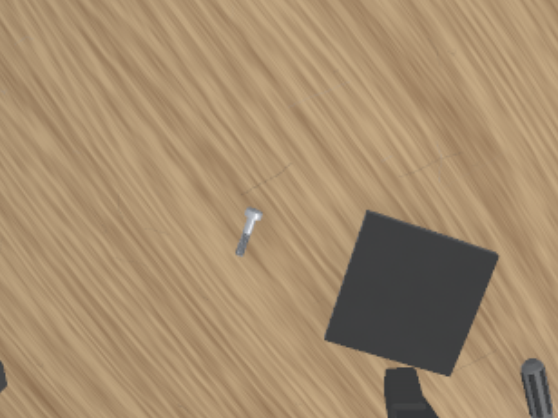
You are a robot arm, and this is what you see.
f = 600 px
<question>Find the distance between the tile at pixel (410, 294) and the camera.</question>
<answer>~319 millimeters</answer>
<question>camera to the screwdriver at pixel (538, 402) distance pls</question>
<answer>~315 millimeters</answer>
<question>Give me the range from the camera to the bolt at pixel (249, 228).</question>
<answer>~325 millimeters</answer>
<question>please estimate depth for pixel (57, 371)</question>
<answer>~364 millimeters</answer>
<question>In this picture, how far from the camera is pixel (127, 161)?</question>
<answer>~334 millimeters</answer>
